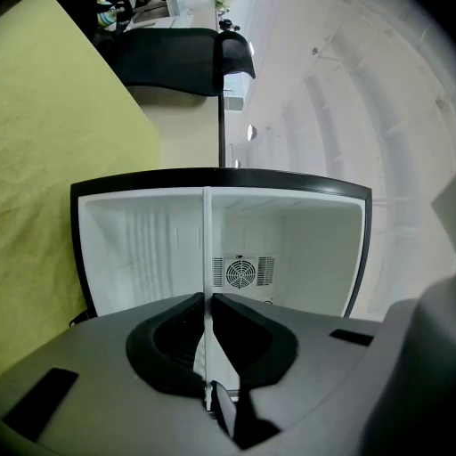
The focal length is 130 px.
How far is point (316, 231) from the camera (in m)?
0.23
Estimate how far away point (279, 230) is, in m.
0.34
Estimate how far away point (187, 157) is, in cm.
51.7
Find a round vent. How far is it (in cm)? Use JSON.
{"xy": [240, 272], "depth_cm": 34.7}
